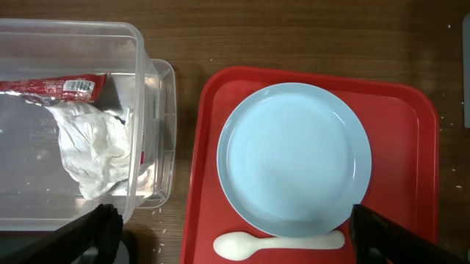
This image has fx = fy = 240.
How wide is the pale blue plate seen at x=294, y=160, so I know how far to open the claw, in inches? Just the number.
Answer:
7.2
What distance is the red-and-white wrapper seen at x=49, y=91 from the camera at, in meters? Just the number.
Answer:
0.278
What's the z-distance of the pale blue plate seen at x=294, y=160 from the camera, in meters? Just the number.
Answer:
0.300
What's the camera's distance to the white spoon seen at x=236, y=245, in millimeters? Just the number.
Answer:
283
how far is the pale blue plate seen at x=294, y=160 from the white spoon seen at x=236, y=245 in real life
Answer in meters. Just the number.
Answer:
0.125
